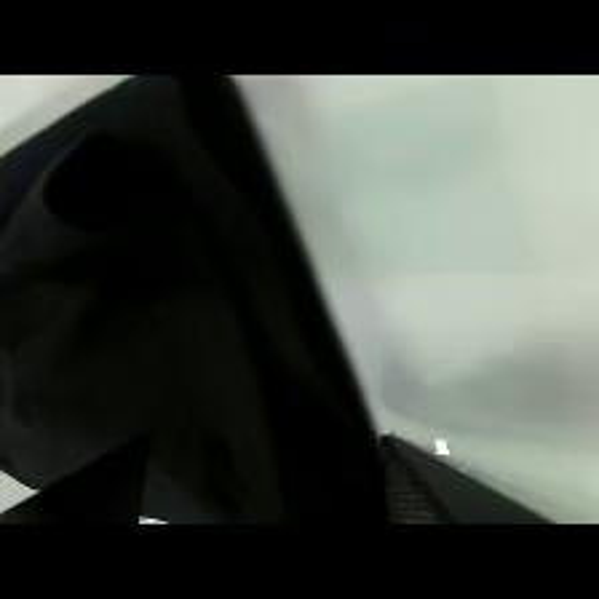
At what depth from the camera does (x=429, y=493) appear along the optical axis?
15.5 centimetres

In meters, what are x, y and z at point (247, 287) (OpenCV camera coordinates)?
(-0.004, -0.013, 0.178)

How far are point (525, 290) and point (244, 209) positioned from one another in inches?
3.04

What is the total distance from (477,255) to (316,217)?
44mm

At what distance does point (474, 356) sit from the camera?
15.4 cm

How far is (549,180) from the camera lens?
121 millimetres

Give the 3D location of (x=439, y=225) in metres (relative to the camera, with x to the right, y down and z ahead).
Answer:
(0.041, -0.025, 0.141)

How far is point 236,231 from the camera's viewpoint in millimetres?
175

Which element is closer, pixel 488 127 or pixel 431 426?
pixel 488 127

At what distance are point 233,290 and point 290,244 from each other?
0.021 meters

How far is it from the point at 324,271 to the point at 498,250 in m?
0.049

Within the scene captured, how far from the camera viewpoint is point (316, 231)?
6.52 inches

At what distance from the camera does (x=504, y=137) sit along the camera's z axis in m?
0.122

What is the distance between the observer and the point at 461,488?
0.150 meters

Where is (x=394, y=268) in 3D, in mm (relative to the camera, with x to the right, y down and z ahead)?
(34, -16, 156)

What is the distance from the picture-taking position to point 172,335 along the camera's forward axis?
0.193 metres

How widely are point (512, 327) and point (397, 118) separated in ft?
0.180

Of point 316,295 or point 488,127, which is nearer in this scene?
point 488,127

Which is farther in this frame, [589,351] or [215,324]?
[215,324]

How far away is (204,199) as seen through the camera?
174mm
